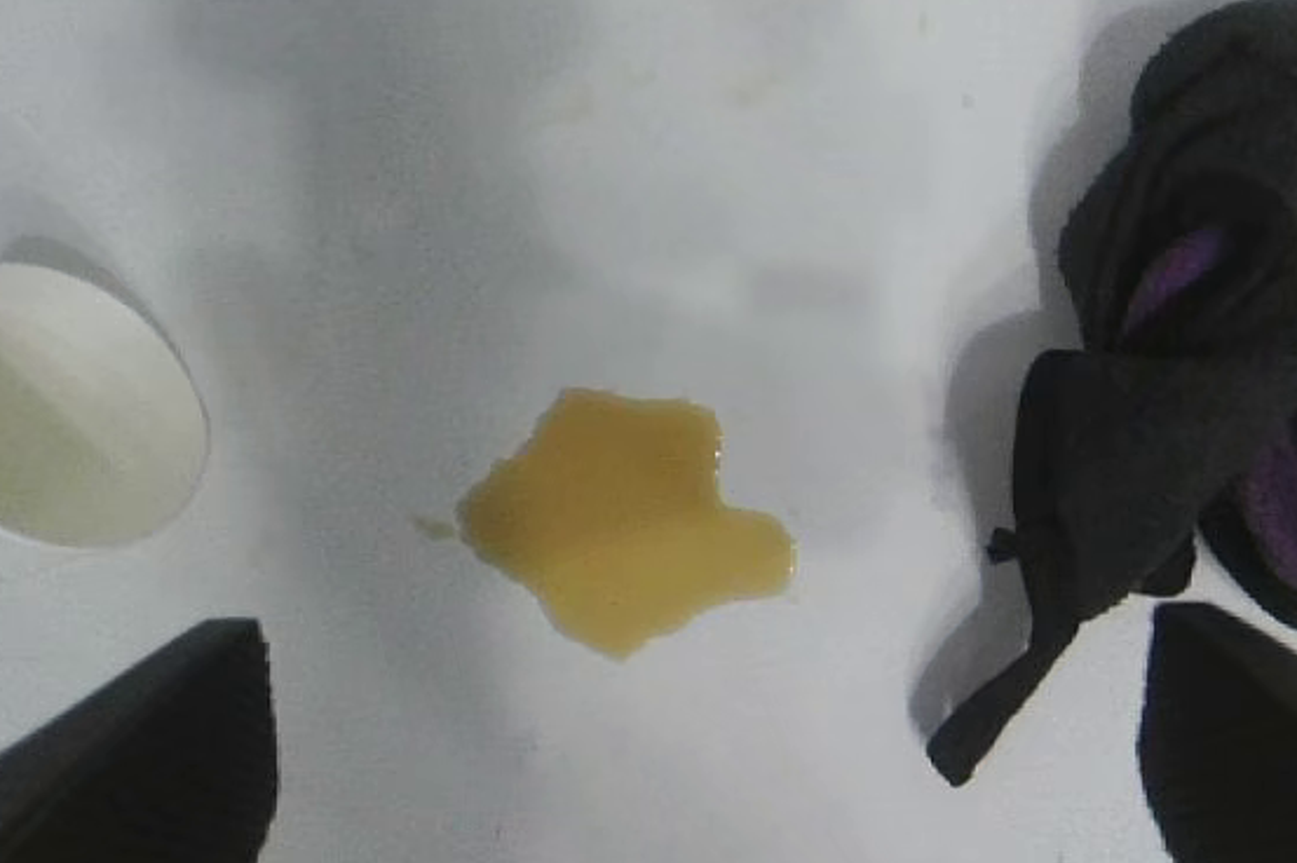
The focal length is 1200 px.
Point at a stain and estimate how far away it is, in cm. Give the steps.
Location: (608, 517)
Opposite edges: (536, 428), (721, 604)
Size in pixels = √((721 − 536)² + (604 − 428)²) = 255 px
True size ≈ 5.9 cm
Distance = focal length × true size / size in pixels = 1200 × 5.9 / 255 = 27.8 cm
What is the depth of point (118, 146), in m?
0.307
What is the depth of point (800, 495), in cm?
26.2
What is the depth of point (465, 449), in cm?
28.6
